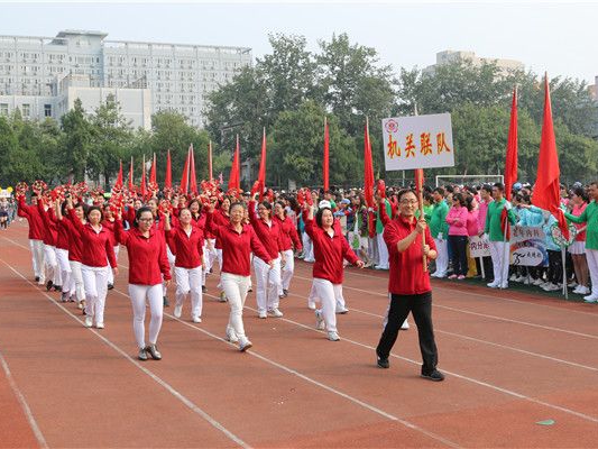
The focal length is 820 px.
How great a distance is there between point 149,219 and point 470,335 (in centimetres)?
462

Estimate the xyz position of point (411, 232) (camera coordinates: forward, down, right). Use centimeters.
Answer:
(871, 9, 119)

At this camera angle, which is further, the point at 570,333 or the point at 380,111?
the point at 380,111

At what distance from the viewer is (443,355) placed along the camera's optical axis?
9867mm

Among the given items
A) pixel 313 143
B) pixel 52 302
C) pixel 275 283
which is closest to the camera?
pixel 275 283

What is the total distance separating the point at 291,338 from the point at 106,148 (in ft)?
184

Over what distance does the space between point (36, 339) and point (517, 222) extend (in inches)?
373

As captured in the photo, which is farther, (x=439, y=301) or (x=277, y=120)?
(x=277, y=120)

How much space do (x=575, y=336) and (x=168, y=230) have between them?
620 cm

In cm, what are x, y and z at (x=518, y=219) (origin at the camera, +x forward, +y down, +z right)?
(1628, -10, 438)

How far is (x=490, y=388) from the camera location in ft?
26.7

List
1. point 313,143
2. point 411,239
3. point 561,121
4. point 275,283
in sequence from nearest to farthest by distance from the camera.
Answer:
point 411,239 → point 275,283 → point 313,143 → point 561,121

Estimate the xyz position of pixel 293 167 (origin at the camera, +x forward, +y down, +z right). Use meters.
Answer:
(51.39, -3.55, -0.35)

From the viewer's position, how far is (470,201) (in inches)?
700

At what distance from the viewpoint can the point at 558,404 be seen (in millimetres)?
7494

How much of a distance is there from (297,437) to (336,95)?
54231 mm

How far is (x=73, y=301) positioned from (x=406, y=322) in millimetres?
6853

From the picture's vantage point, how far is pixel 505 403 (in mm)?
7575

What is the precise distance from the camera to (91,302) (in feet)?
40.6

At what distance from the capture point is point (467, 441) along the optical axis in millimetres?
6458

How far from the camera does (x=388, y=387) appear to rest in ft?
27.2

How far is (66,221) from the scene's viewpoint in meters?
13.3
